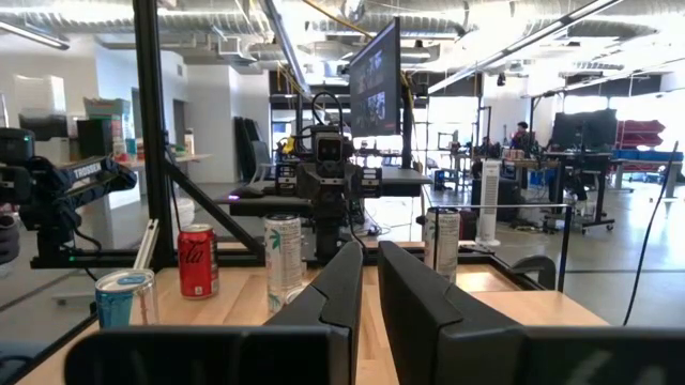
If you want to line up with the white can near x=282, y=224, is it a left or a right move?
left
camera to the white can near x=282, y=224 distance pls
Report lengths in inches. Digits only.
21.0
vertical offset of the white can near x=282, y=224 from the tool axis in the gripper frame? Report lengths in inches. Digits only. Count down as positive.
6.8
